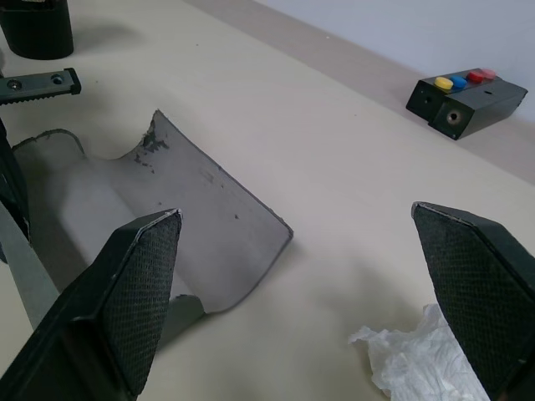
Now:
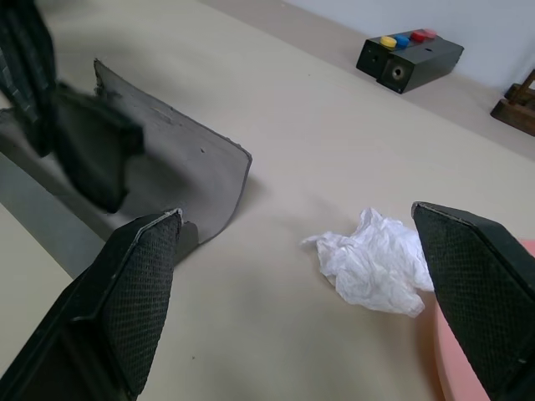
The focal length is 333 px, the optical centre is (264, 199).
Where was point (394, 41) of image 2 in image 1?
[451, 83]
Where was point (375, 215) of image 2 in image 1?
hidden
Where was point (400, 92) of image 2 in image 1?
[455, 138]
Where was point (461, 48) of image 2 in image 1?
[525, 91]
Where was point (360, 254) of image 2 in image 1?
[425, 366]
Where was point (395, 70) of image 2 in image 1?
[451, 114]
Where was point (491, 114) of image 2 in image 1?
out of view
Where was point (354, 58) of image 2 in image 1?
[404, 98]
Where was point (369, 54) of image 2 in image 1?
[422, 95]
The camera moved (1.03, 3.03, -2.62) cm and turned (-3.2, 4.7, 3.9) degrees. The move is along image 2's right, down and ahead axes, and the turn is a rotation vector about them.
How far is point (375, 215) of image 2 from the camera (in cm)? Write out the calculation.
Same point in image 1: hidden, so can't triangulate
Estimated depth: about 18.3 cm
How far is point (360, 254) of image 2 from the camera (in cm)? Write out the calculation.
Same point in image 1: (425, 366)
Lens distortion: small
Without the rotation = (425, 366) rotated by (3.2, -4.7, -3.9) degrees = (399, 328)
Disparity in y = 328 - 254 = 74 px
Pixels from centre = 328 - 199 = 129 px
Depth = (focal length * move down - pixels from centre * move ahead) / disparity = (333 * 3.03 - 129 * (-2.62)) / 74 = (1008.99 - (-337.98)) / 74 = 1346.97 / 74 = 18.2 cm
